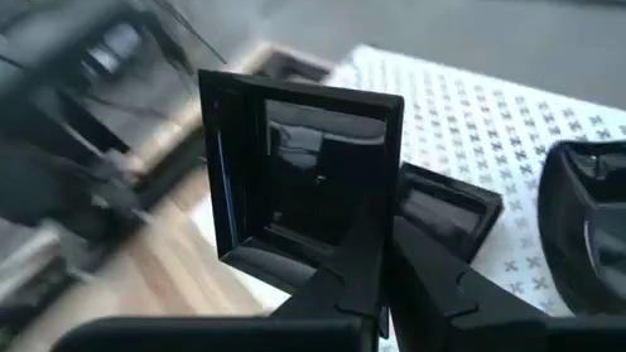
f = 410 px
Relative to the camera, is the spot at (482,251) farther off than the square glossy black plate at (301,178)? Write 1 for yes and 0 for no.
1
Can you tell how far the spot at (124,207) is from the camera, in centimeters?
about 60.7 centimeters
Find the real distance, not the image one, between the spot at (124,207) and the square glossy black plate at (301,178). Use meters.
about 0.550 meters
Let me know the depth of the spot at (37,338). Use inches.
about 22.5 inches
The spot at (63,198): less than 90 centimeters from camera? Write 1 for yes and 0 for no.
1
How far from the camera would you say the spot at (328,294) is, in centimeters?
about 6.6 centimeters
